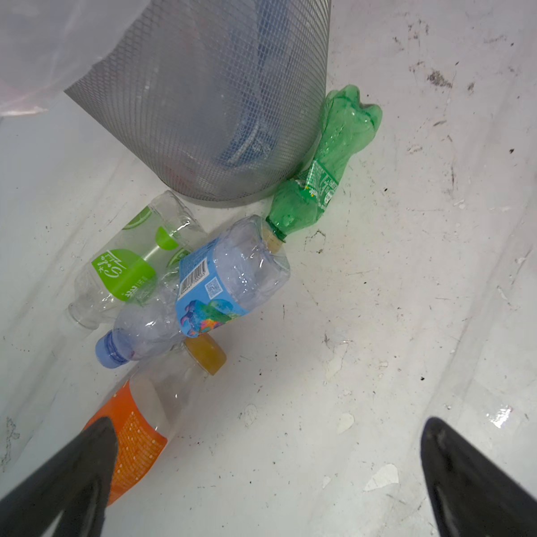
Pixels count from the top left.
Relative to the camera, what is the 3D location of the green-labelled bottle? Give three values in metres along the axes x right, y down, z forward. (0.067, -0.115, 0.259)
